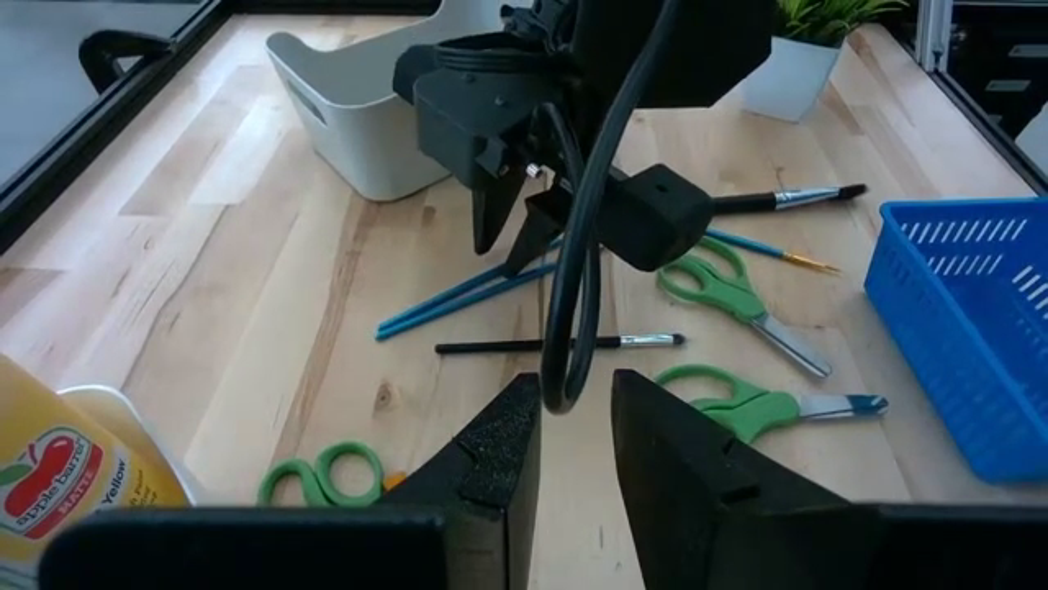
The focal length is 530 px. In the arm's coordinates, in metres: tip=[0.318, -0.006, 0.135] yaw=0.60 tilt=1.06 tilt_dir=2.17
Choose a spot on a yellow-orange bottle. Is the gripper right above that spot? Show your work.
Yellow-orange bottle: at (74, 474)
Where the gripper would land: (554, 578)
Error right in the image: about -0.146 m
Error up in the image: about 0.005 m
Image right, in the arm's axes = (cos(yaw), sin(yaw)) = (cos(0.60), sin(0.60)) = (0.825, 0.565)
Image up, in the arm's axes = (-sin(yaw), cos(yaw)) = (-0.565, 0.825)
Move = error right * image right + error up * image up = -0.146 * (0.825, 0.565) + 0.005 * (-0.565, 0.825) = (-0.123, -0.078) m
Target = tip + move = (0.318, -0.006) + (-0.123, -0.078) = (0.195, -0.084) m
Distance to move = sqrt((-0.123)^2 + (-0.078)^2) = 0.146 m
Lined up (within 0.02 m)? 0.146 >= 0.02, so no
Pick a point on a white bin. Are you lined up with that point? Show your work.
White bin: at (357, 120)
Where the gripper would land: (554, 578)
Error right in the image: about -0.115 m
Error up in the image: about 0.239 m
Image right, in the arm's axes = (cos(yaw), sin(yaw)) = (cos(0.60), sin(0.60)) = (0.825, 0.565)
Image up, in the arm's axes = (-sin(yaw), cos(yaw)) = (-0.565, 0.825)
Move = error right * image right + error up * image up = -0.115 * (0.825, 0.565) + 0.239 * (-0.565, 0.825) = (-0.230, 0.132) m
Target = tip + move = (0.318, -0.006) + (-0.230, 0.132) = (0.088, 0.126) m
Distance to move = sqrt((-0.230)^2 + 0.132^2) = 0.265 m
Lined up (within 0.02 m)? 0.265 >= 0.02, so no
